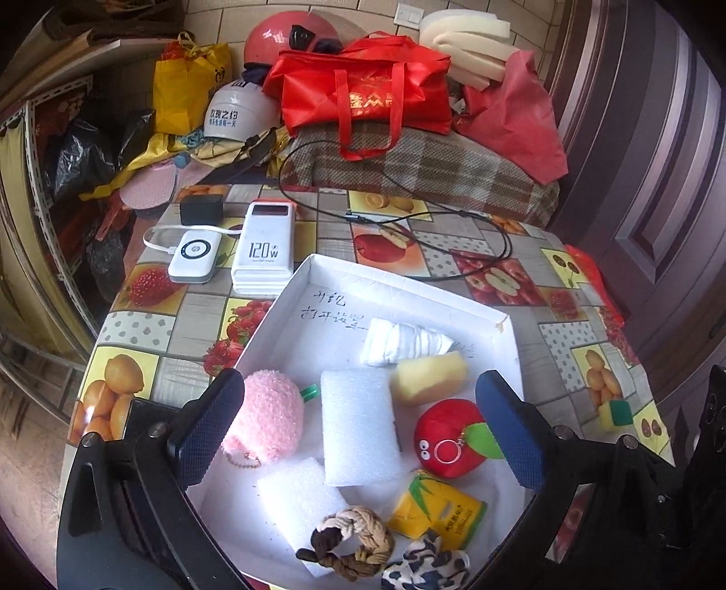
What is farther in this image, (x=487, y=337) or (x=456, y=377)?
(x=487, y=337)

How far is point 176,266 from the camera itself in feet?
0.954

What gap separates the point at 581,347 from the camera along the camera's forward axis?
0.351 meters

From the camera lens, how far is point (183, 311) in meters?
0.269

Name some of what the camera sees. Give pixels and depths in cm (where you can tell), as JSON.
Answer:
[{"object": "yellow-green sponge", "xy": [620, 413]}, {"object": "shallow white box", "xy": [401, 299], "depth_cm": 32.5}, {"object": "red apple plush", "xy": [449, 440], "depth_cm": 18.4}, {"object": "pink plush", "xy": [268, 418], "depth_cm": 17.7}, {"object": "folded white cloth", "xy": [404, 341], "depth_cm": 25.5}, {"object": "yellow sponge", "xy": [429, 377], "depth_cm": 21.3}]

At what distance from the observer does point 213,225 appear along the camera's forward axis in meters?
0.371

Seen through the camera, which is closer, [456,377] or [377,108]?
[456,377]

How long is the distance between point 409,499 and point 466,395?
0.135 m

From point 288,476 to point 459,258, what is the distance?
394mm

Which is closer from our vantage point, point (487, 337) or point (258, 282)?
point (258, 282)

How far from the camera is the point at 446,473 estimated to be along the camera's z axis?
0.180m

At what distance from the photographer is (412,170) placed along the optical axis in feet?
2.003

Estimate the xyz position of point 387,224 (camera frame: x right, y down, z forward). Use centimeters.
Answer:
(4.8, -12.2, 46.4)

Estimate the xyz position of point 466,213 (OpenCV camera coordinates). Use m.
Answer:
(0.229, -0.178, 0.549)

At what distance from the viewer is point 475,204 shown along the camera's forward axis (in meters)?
0.663

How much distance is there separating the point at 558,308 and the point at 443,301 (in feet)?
0.872

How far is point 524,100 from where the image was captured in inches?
18.30

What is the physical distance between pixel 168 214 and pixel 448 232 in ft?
1.650
